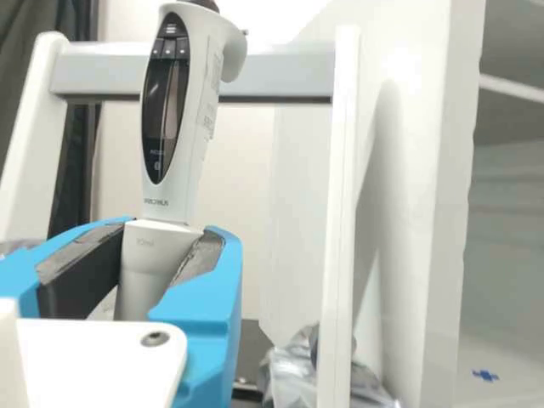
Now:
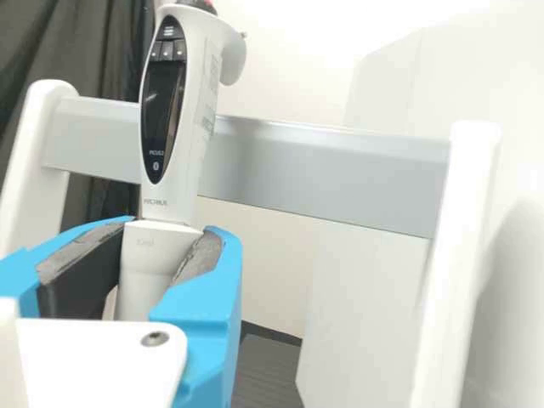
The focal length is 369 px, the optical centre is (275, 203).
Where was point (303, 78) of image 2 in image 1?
hidden
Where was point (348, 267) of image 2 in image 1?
[291, 200]
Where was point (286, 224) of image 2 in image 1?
[237, 229]
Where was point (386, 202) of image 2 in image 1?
[302, 80]
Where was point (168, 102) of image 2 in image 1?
moved
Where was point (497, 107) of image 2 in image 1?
[367, 38]
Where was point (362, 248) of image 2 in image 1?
[299, 179]
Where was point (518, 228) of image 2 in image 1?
[384, 100]
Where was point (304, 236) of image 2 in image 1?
[255, 238]
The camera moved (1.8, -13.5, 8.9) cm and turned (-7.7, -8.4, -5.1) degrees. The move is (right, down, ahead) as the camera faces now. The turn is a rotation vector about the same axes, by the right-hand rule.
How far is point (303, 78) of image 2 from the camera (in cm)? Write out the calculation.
In image 1: hidden, so can't triangulate
Depth by eye ~ 99.0 cm
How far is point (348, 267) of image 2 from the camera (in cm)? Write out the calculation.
In image 1: (291, 200)
Lens distortion: small
Corrected for the turn = (291, 200) rotated by (7.7, 8.4, 5.1) degrees = (349, 153)
Disparity in y = 153 - 267 = -114 px
Pixels from centre = 153 - 203 = -50 px
Depth = (focal length * move down - pixels from centre * move ahead) / disparity = (369 * (-13.5) - (-50) * 8.9) / (-114) = (-4981.5 - (-445)) / (-114) = -4536.5 / (-114) = 39.8 cm
